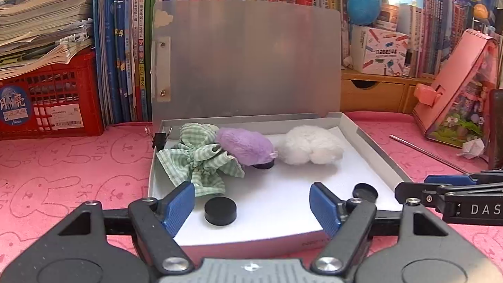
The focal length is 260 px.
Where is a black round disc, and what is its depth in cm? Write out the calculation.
Pixel: (220, 211)
Edge pixels: (204, 211), (236, 211)
Span in pixels = 236 − 204 = 32 px
Real span ≈ 3.3 cm
Distance from the camera = focal length × real span / span in pixels = 260 × 3.3 / 32 = 26.8 cm
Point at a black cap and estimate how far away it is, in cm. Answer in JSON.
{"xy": [366, 191], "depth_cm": 29.2}
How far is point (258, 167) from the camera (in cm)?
33.4
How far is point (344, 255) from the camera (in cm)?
6.2
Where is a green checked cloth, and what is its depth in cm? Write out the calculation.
Pixel: (198, 162)
Edge pixels: (170, 180), (222, 148)
Span in pixels = √((222 − 170)² + (180 − 148)²) = 61 px
Real span ≈ 6.7 cm
Distance from the camera = focal length × real span / span in pixels = 260 × 6.7 / 61 = 28.6 cm
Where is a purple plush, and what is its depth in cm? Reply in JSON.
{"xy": [244, 146], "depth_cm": 27.5}
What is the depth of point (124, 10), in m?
0.327
